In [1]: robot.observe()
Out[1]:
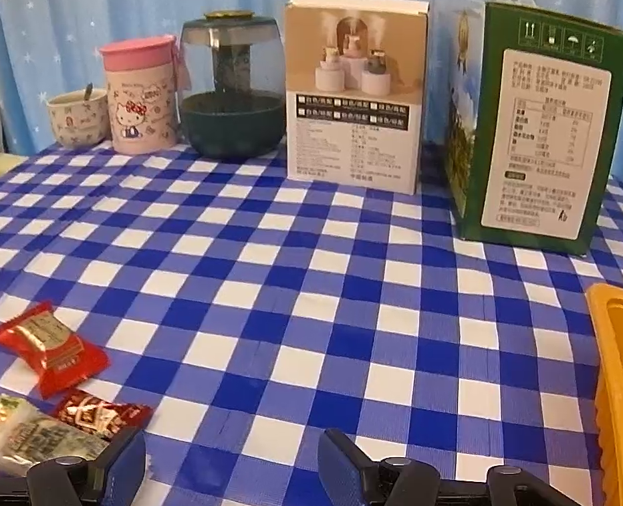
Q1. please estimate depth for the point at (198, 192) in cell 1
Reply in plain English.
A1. The estimated depth of the point at (198, 192) in cell 1 from the camera is 0.481 m.

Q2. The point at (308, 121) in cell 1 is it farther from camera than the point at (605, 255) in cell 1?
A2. yes

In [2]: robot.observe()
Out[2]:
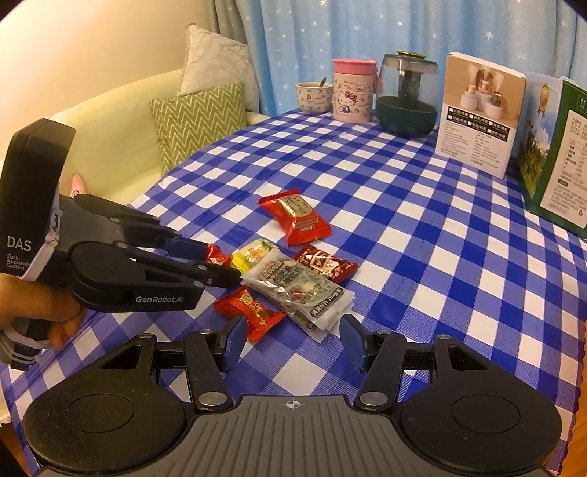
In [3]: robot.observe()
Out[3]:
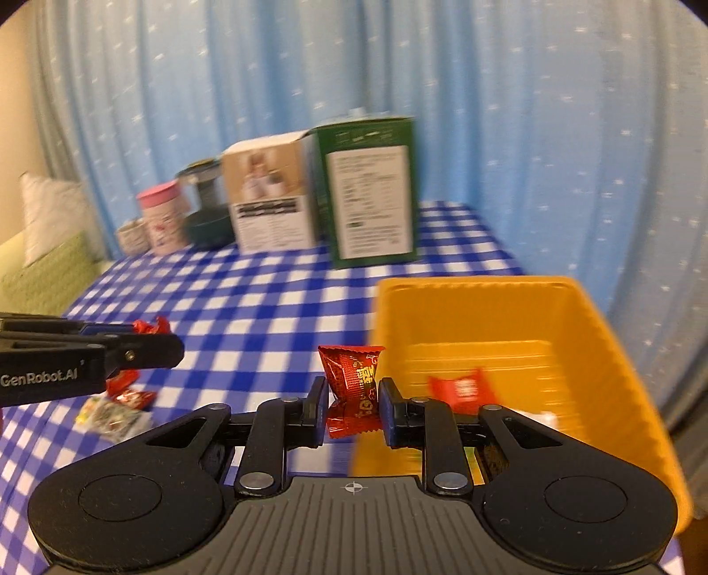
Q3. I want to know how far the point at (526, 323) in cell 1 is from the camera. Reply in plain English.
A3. The scene depth at the point at (526, 323) in cell 1 is 0.327 m.

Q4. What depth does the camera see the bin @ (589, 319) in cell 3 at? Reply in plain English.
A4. The bin @ (589, 319) in cell 3 lies at roughly 0.245 m from the camera.

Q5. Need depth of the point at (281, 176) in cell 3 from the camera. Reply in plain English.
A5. From the lens, the point at (281, 176) in cell 3 is about 0.470 m away.

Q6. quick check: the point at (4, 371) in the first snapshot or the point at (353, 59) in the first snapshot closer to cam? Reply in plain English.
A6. Of the two, the point at (4, 371) in the first snapshot and the point at (353, 59) in the first snapshot, the one nearest the camera is the point at (4, 371) in the first snapshot.

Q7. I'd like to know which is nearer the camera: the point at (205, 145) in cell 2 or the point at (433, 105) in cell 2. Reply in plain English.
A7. Looking at the point at (205, 145) in cell 2 and the point at (433, 105) in cell 2, the camera sits closer to the point at (433, 105) in cell 2.

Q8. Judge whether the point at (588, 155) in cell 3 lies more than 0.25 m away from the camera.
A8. yes

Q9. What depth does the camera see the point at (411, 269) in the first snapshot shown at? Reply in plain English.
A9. From where the picture was taken, the point at (411, 269) in the first snapshot shown is about 0.377 m away.

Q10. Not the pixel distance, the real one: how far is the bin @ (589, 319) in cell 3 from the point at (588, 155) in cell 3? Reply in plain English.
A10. distance from the bin @ (589, 319) in cell 3 to the point at (588, 155) in cell 3 is roughly 0.526 m

